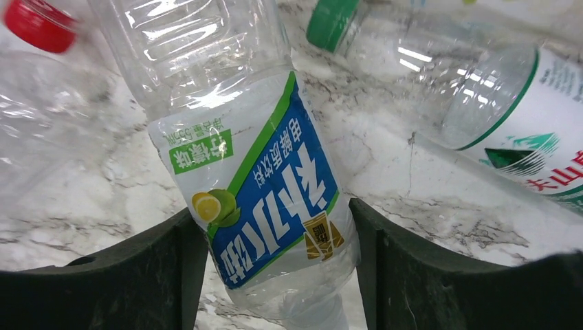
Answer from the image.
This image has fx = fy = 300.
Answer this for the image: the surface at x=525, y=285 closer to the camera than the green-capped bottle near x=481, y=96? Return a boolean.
true
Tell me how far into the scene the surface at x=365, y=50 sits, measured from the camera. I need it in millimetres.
Approximately 190 millimetres.
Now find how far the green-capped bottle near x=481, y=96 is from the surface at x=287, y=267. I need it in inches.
They're about 5 inches apart.
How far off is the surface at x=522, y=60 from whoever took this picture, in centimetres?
The depth is 13 centimetres.
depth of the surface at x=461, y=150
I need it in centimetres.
I'd estimate 16 centimetres.
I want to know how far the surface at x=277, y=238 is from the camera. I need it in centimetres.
I'd estimate 11 centimetres.
